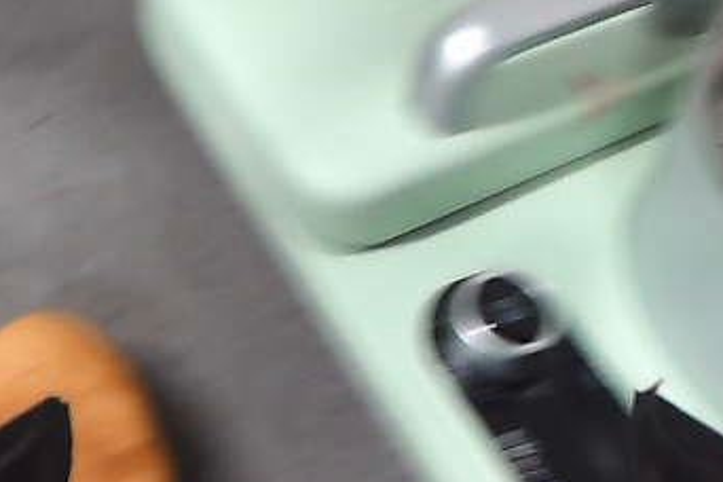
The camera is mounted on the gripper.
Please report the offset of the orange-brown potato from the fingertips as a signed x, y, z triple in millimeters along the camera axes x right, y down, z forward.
(-103, 23, 196)
